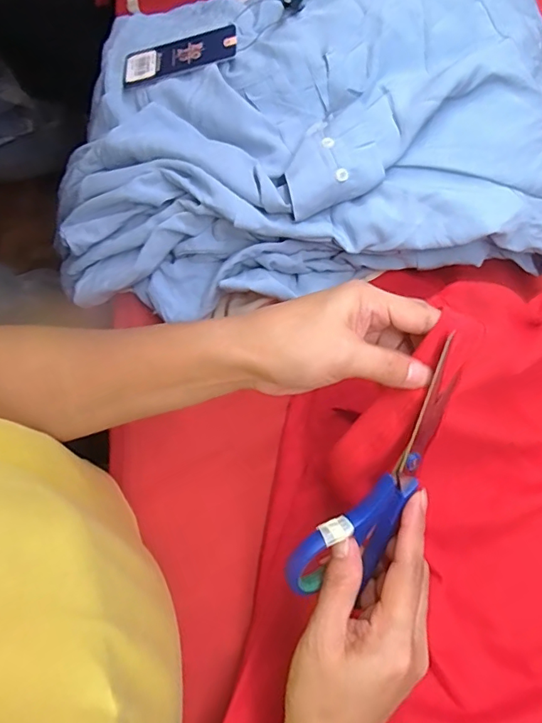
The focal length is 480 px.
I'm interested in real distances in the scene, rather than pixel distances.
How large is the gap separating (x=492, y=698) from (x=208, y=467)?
0.862 feet

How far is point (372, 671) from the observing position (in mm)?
258

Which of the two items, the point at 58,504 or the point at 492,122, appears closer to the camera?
the point at 58,504

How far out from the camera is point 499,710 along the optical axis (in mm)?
343

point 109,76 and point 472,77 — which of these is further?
point 109,76

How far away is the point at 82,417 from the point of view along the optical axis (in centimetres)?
32.5

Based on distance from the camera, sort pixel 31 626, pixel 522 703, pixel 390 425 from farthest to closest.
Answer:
1. pixel 522 703
2. pixel 390 425
3. pixel 31 626

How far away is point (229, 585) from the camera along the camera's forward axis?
1.368 ft

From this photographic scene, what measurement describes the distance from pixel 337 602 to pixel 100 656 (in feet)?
0.40

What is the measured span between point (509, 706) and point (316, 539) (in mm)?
202

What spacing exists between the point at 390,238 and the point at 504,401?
0.15 meters

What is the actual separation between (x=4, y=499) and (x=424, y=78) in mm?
431

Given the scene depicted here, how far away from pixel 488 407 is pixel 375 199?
186mm

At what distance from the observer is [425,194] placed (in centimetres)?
36.9

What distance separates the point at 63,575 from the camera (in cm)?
25.0

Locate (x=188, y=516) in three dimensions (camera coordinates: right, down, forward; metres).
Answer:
(-0.067, 0.127, 0.429)

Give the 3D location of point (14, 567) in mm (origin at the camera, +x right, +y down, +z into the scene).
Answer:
(-110, 87, 229)

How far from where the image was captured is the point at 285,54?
41.7 centimetres

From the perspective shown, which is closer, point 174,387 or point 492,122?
point 174,387

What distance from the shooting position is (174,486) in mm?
430

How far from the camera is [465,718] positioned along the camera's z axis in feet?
1.13

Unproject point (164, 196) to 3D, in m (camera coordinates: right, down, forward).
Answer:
(-0.093, -0.149, 0.424)

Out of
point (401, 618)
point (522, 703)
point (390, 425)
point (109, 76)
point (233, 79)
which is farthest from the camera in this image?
point (109, 76)
